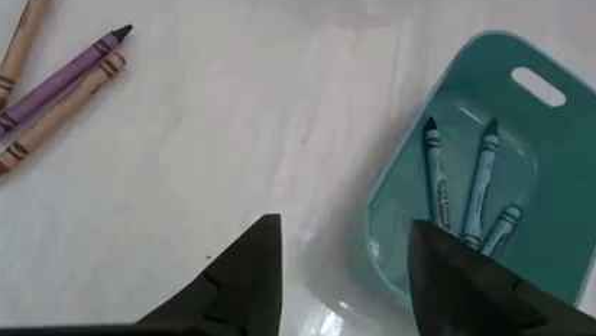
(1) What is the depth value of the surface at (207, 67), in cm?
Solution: 27.0 centimetres
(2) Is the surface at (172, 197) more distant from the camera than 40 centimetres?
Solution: no
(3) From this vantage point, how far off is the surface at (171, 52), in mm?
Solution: 267 millimetres
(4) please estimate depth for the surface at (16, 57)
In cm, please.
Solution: 24.0 centimetres
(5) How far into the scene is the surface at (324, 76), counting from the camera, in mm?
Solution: 286 millimetres
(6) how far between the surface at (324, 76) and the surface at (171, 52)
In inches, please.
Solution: 3.6 inches
